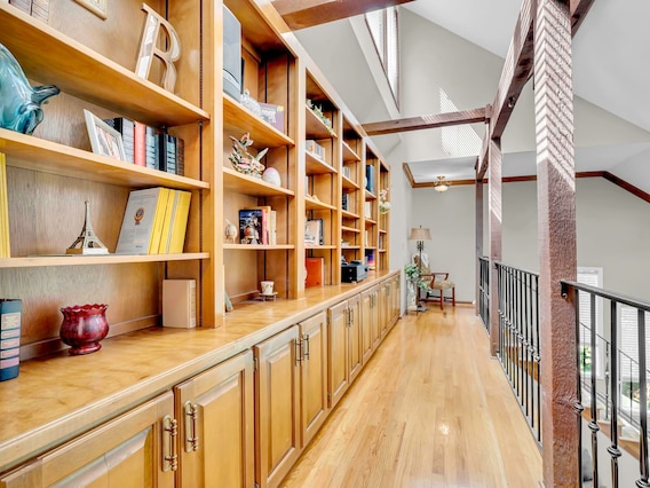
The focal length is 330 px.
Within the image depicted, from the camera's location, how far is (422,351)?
361 centimetres

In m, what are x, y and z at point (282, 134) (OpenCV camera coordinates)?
(-0.25, -0.65, 1.98)

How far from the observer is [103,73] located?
3.53 feet

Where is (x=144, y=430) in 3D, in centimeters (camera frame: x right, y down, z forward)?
(-45, 47, 84)

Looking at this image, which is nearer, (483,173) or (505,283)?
(505,283)

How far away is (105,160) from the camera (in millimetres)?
1039

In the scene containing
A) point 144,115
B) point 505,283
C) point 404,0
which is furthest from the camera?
point 505,283

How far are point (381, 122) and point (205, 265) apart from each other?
3.35 m

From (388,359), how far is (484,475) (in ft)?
5.69

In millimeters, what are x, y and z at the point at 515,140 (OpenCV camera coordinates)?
(2660, -1443, 4589)

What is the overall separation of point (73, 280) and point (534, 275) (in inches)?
86.1

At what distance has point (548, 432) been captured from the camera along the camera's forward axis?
1430 millimetres

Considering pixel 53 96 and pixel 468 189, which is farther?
pixel 468 189

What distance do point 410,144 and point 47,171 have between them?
506cm

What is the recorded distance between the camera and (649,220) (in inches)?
212

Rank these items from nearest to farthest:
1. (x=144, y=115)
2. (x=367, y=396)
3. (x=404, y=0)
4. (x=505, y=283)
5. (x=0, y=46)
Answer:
(x=0, y=46) < (x=144, y=115) < (x=404, y=0) < (x=367, y=396) < (x=505, y=283)

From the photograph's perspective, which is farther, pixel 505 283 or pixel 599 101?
pixel 599 101

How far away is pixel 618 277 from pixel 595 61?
416 centimetres

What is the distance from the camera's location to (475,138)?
5.02 meters

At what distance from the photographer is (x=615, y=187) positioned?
558 cm

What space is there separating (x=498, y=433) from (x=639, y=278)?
541cm

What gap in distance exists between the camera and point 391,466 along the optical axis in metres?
1.71

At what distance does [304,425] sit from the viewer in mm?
1718
